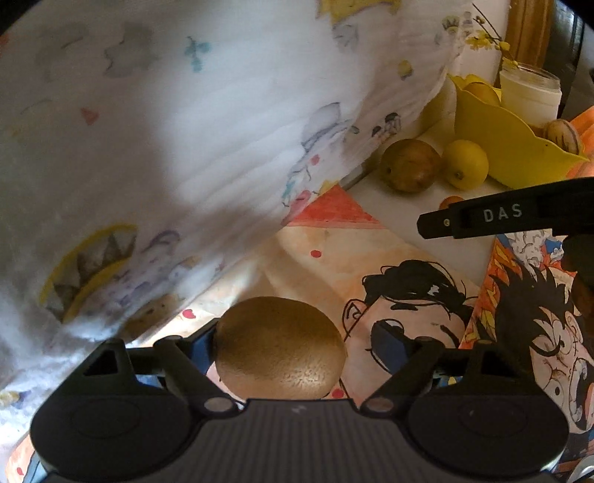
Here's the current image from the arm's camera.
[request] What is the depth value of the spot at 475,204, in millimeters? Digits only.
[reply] 116
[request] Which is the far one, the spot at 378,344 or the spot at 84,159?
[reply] spot at 378,344
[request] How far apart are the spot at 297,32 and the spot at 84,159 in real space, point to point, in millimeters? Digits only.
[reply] 71
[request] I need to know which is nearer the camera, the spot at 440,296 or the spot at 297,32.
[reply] spot at 297,32
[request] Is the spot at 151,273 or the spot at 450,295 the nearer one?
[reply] spot at 151,273
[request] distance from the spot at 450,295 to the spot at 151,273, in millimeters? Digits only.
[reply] 186
